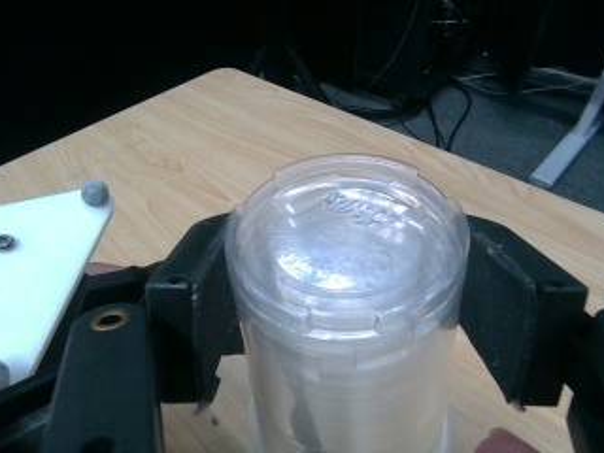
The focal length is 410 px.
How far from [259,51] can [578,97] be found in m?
1.360

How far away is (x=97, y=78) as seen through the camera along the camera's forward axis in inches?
37.34

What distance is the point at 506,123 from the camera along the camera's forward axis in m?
1.602

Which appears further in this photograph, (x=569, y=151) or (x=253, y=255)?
(x=569, y=151)

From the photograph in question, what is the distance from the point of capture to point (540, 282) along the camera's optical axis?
2.78 inches

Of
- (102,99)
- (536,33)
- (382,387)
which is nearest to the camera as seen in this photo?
(382,387)

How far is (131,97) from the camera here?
1043 mm

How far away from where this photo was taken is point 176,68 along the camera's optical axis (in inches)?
44.64

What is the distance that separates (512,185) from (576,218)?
60 millimetres

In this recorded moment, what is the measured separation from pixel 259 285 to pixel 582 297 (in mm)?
58

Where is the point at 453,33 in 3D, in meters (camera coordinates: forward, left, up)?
(1.636, -0.610, 0.777)

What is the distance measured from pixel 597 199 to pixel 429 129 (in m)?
0.609

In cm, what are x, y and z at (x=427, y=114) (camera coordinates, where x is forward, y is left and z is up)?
(166.7, -51.2, 45.8)

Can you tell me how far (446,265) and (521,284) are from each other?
0.63 inches

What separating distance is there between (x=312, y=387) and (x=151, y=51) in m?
1.148

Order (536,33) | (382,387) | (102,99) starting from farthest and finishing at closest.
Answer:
(536,33) > (102,99) > (382,387)

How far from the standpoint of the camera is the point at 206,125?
0.479 metres

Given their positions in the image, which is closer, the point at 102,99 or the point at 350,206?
the point at 350,206

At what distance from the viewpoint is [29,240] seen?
93mm

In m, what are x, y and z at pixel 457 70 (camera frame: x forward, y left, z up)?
(1.877, -0.716, 0.716)

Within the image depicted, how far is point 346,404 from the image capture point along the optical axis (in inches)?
3.35

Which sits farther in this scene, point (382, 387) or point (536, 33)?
point (536, 33)

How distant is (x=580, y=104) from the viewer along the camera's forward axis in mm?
1688
